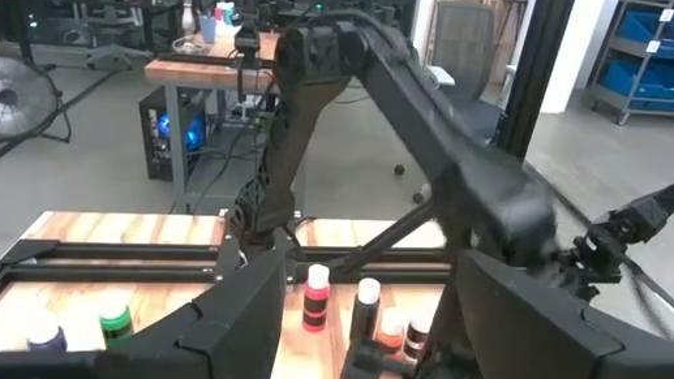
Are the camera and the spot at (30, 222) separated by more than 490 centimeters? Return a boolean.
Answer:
false
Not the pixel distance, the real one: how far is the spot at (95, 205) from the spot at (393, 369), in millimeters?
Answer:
roughly 2352 millimeters
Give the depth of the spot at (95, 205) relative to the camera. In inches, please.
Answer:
roughly 90.2 inches
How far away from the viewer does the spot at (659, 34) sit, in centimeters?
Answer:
roughly 397.7 centimeters
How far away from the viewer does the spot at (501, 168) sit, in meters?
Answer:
roughly 0.308 meters
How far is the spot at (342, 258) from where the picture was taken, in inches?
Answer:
roughly 26.8 inches
